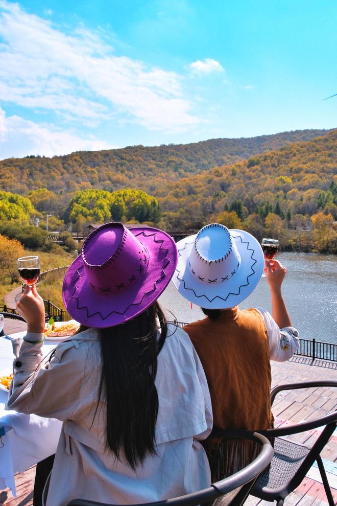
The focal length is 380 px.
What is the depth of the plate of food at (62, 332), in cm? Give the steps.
Endpoints: (44, 333), (78, 328)
True size ≈ 22.8 cm
Size in the image = √((78 − 44)² + (333 − 328)²) = 34 px
Distance = focal length × true size / size in the image = 380 × 22.8 / 34 = 254.8 cm
